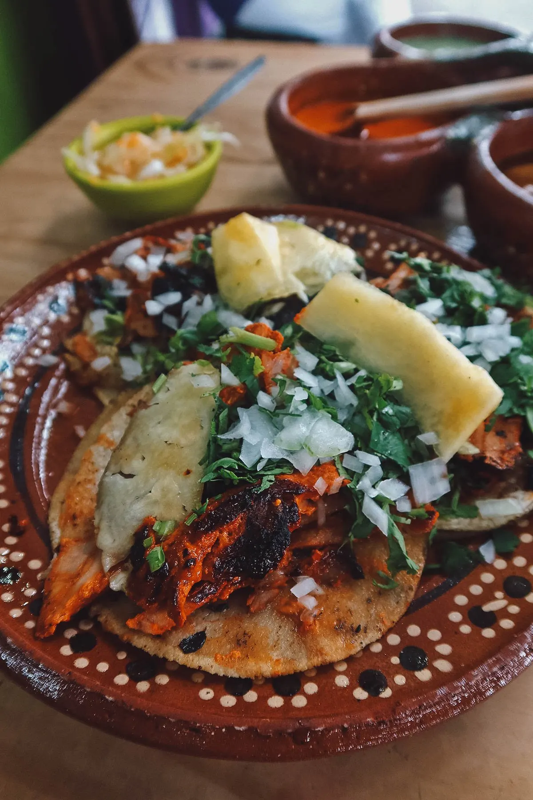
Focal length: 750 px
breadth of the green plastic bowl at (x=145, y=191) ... 7.6 centimeters
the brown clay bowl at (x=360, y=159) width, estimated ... 10.3 centimeters
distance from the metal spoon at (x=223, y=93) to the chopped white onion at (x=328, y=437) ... 28.8 centimeters
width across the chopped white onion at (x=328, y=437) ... 1.3 centimeters
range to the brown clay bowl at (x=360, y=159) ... 38.2 centimeters
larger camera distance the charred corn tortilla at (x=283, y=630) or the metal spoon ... The metal spoon
